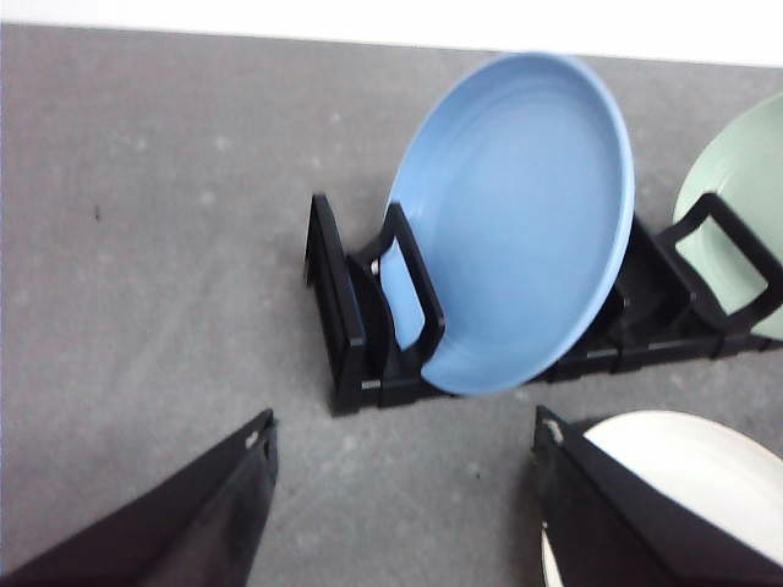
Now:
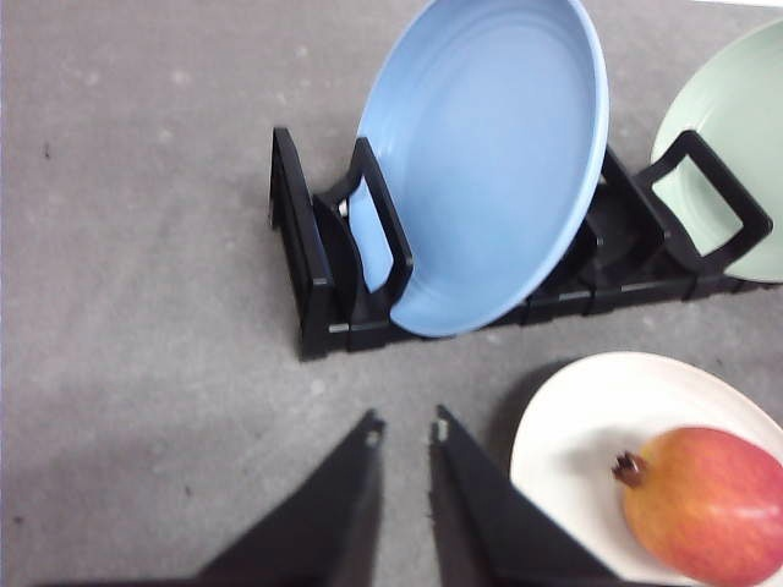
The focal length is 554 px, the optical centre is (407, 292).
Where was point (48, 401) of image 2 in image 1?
[93, 455]
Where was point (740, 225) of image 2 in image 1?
[765, 284]
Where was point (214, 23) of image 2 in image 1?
[254, 92]
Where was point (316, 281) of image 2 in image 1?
[353, 341]
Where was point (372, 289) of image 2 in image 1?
[403, 347]
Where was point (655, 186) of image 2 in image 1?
[678, 245]
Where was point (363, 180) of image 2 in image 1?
[396, 242]
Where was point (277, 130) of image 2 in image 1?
[316, 196]
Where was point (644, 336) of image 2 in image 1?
[672, 395]
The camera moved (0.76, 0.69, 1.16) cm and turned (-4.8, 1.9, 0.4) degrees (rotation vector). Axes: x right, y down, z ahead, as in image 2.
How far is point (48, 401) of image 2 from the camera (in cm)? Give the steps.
In image 1: (93, 455)
Lens distortion: small
Without the rotation = (93, 455) rotated by (4.8, -1.9, -0.4) degrees = (76, 411)
Shift in x = 76 − 48 = 28 px
Pixels from centre = 76 − 407 = -331 px
Depth = (focal length × move right − pixels from centre × move ahead) ÷ shift = (554 × 0.76 − (-331) × 1.16) ÷ 28 = (421.04 − (-383.96)) ÷ 28 = 805 ÷ 28 = 28.8 cm
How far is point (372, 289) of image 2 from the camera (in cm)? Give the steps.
In image 1: (403, 347)
Lens distortion: small
Without the rotation = (403, 347) rotated by (4.8, -1.9, -0.4) degrees = (385, 301)
Shift in x = 385 − 372 = 13 px
Pixels from centre = 385 − 407 = -22 px
Depth = (focal length × move right − pixels from centre × move ahead) ÷ shift = (554 × 0.76 − (-22) × 1.16) ÷ 13 = (421.04 − (-25.52)) ÷ 13 = 446.56 ÷ 13 = 34.4 cm
